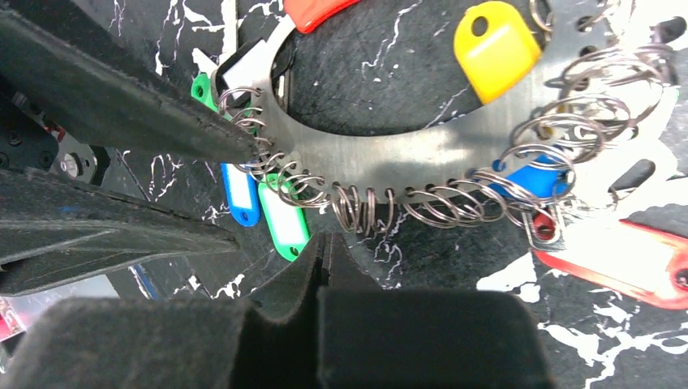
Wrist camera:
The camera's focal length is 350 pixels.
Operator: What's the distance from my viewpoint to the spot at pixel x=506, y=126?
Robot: I'd estimate 11.0 centimeters.
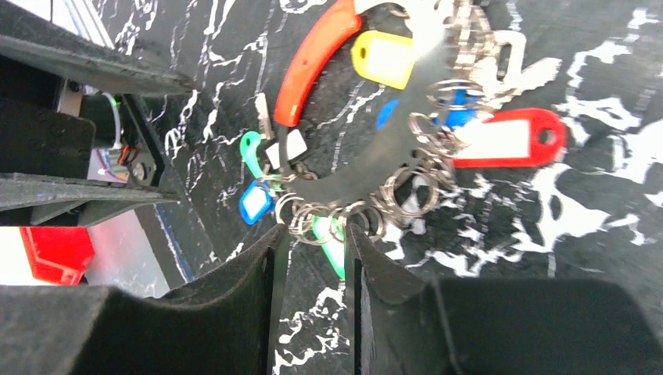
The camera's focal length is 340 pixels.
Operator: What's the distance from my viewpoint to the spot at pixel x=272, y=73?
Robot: I'd estimate 22.0 centimeters.
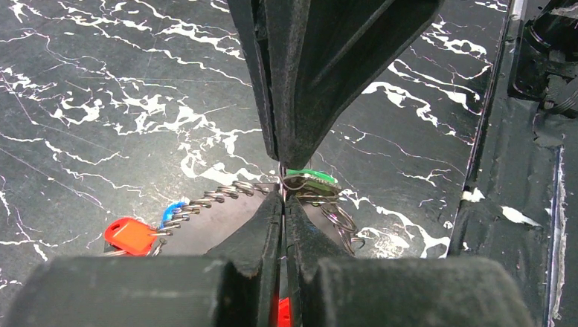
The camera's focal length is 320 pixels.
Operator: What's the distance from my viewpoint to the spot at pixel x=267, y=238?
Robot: I'd estimate 9.0 centimeters.
